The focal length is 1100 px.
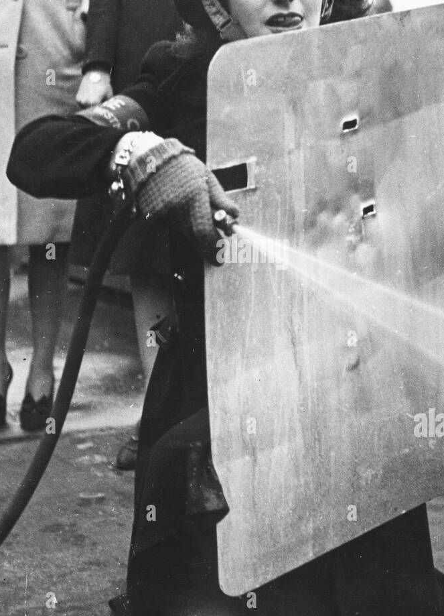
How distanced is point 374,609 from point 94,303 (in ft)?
2.27

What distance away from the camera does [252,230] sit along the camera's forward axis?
1.61 metres

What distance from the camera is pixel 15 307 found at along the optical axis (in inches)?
143

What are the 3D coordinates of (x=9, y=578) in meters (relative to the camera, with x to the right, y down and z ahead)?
(-0.39, 0.50, 2.07)

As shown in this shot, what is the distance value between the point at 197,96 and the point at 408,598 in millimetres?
916

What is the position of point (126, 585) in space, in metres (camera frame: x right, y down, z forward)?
(-0.17, 0.51, 2.03)

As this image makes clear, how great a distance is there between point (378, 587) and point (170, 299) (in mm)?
931

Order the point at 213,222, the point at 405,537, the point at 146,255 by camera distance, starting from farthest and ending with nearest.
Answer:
1. the point at 146,255
2. the point at 405,537
3. the point at 213,222

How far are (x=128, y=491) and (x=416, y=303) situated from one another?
97cm

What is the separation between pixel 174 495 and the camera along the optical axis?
5.77ft

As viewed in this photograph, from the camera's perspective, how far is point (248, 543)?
1641 millimetres

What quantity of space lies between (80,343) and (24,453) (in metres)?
0.93

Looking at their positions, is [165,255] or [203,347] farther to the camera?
[165,255]

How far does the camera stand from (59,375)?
3.18 meters

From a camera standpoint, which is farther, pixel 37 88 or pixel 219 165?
pixel 37 88

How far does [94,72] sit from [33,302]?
2.46ft

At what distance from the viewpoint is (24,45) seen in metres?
2.72

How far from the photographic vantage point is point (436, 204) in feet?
5.87

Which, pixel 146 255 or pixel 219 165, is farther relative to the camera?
pixel 146 255

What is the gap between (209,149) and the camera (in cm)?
156

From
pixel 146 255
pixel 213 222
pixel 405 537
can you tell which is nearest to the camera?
pixel 213 222

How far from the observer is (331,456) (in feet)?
5.64

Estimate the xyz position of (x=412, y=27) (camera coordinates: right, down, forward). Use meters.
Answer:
(0.30, -0.44, 1.72)
